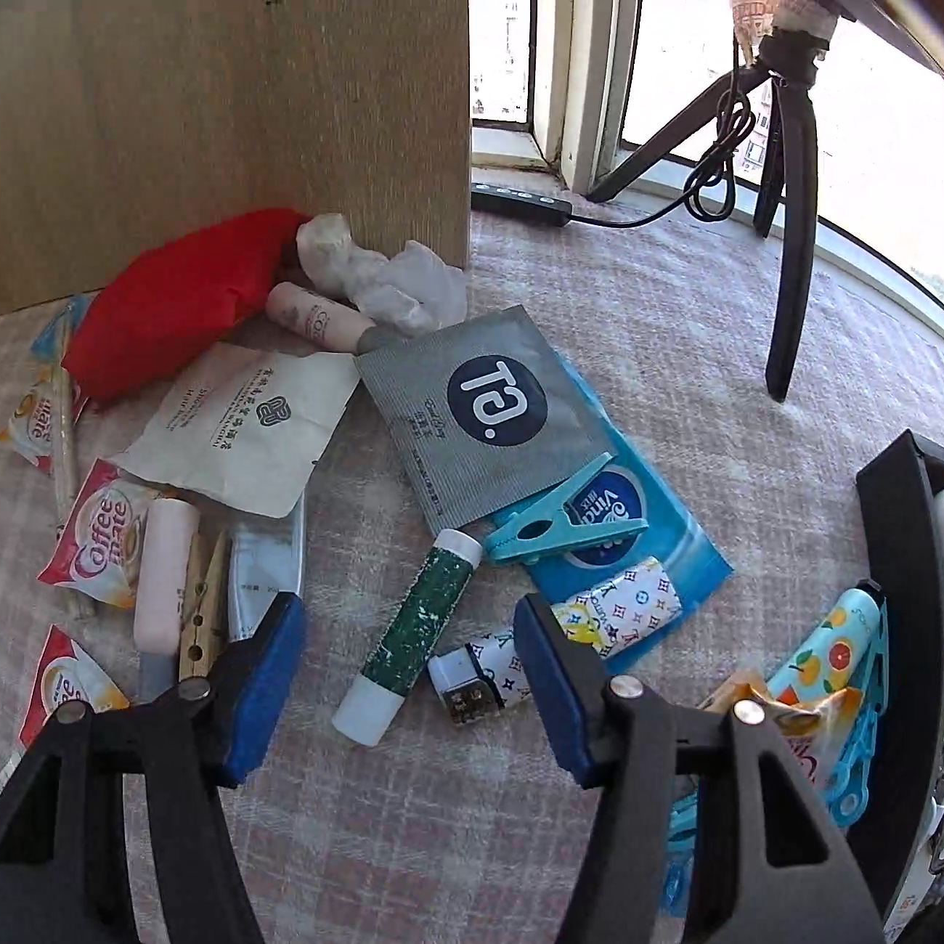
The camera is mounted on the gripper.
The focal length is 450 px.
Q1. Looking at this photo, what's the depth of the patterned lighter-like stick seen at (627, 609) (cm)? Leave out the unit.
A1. 12.3

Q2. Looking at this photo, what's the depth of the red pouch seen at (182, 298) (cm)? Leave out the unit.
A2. 15.2

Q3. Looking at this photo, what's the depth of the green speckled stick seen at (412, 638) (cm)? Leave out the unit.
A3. 12.3

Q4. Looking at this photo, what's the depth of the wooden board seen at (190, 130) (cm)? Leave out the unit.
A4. 15.4

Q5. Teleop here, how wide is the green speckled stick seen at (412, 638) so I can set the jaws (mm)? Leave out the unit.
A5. 15

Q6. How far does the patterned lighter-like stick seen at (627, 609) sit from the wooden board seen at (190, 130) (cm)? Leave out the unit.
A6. 28.4

